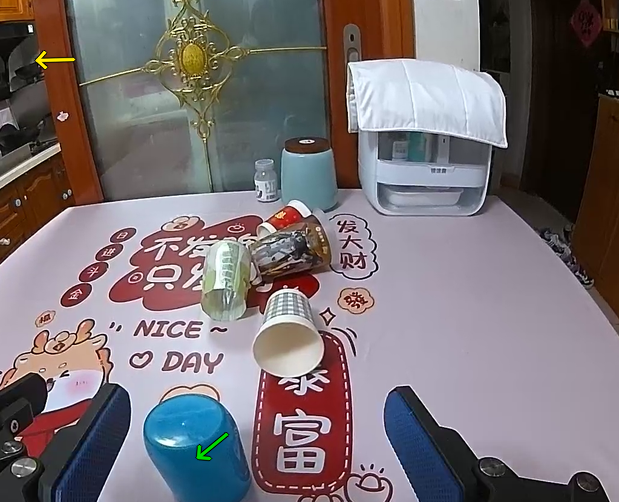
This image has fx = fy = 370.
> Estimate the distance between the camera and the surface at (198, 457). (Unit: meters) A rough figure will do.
0.21 metres
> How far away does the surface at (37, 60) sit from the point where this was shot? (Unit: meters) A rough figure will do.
1.72 metres
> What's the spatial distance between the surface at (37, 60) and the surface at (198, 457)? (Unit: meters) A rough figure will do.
2.67 metres
